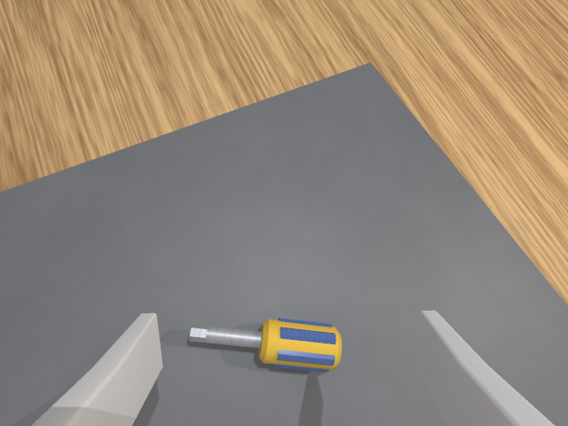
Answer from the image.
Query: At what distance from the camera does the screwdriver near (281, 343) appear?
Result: 0.198 metres
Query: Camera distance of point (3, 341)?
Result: 0.198 metres
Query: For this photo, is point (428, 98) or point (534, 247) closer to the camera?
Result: point (534, 247)
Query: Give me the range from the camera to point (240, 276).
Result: 0.235 metres
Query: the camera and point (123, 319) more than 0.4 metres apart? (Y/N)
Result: N
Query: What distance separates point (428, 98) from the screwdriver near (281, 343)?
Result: 0.280 metres
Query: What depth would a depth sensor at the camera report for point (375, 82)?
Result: 0.332 metres
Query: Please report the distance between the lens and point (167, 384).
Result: 0.203 metres
